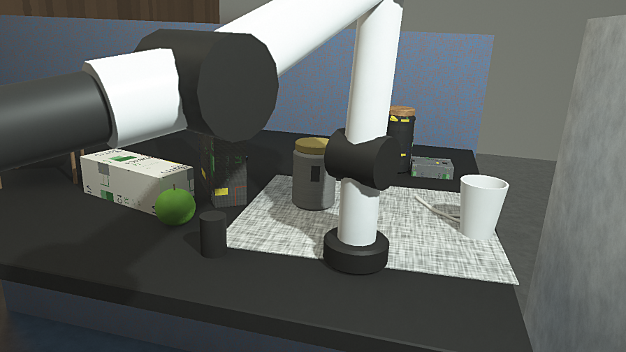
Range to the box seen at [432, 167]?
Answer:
~1018 mm
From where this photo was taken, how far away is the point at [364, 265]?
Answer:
~592 mm
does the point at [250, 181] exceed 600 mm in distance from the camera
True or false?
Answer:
True
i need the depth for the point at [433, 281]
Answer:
~596 mm
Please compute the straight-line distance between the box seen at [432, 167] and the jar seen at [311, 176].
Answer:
~361 mm
